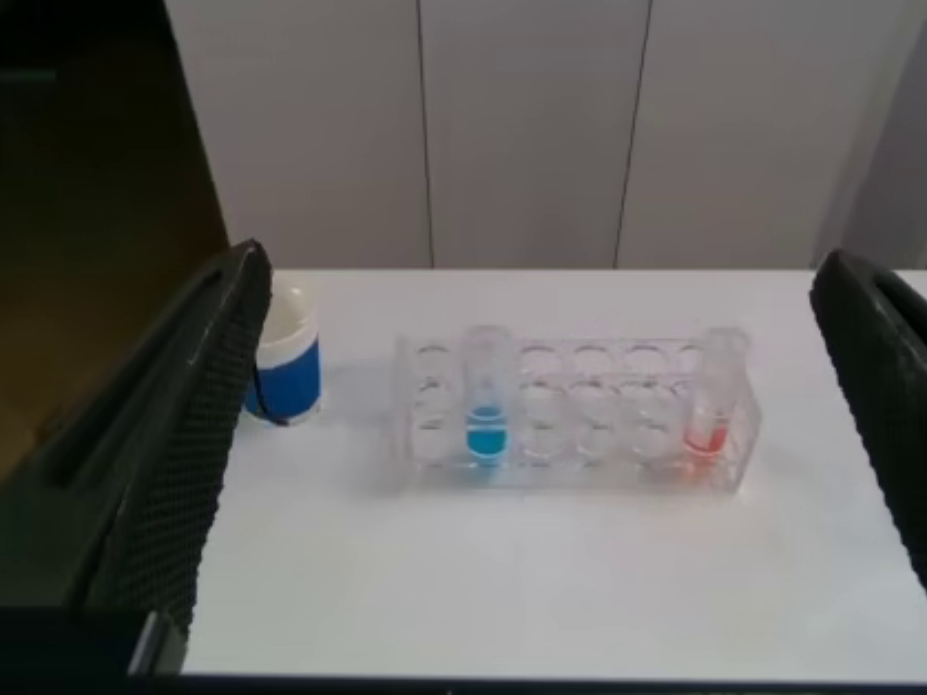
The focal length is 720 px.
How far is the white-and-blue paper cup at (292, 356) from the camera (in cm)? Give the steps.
Real size ≈ 9.5 cm
Edges: (278, 418), (307, 293)
Size in the image = √((307 − 278)² + (418 − 293)²) = 128 px
Depth = focal length × real size / size in the image = 720 × 9.5 / 128 = 53.4 cm
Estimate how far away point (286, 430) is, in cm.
53.2
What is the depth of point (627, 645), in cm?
40.8
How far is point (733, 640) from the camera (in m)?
0.408
